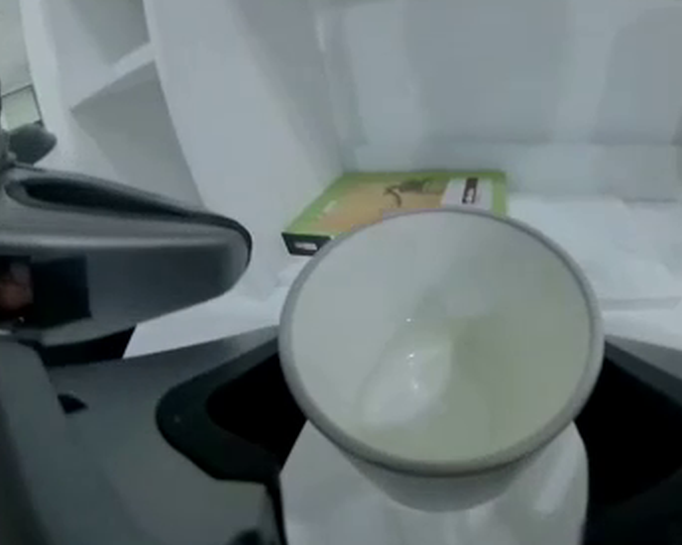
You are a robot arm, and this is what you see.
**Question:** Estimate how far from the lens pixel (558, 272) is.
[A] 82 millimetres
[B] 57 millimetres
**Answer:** [A]

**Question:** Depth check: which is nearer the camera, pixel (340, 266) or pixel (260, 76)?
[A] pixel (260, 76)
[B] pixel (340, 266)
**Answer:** [B]

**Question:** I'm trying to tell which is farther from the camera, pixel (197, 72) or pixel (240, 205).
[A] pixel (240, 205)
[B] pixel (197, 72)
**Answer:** [A]

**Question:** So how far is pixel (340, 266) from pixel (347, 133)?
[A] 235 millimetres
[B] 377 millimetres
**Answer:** [B]

